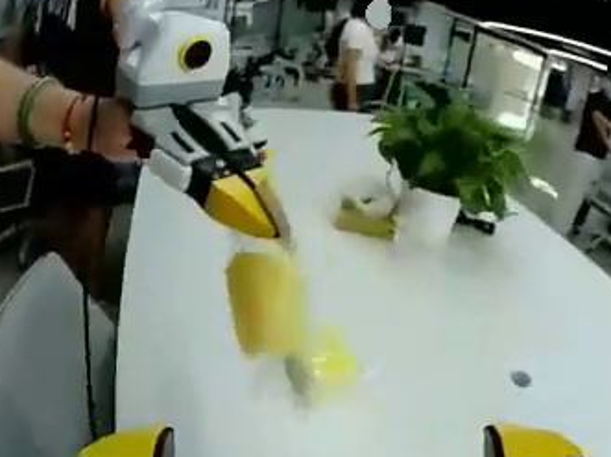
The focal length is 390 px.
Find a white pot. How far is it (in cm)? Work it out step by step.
Location: (427, 216)
Endpoints: (398, 212), (452, 223)
Size in pixels = √((452 − 398)² + (223 − 212)²) = 55 px
Real size ≈ 13.2 cm
Depth = focal length × real size / size in pixels = 390 × 13.2 / 55 = 93.6 cm
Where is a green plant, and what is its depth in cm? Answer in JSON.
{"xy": [451, 152], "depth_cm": 75.9}
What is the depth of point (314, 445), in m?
0.44
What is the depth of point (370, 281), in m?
0.74
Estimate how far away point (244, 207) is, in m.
0.23
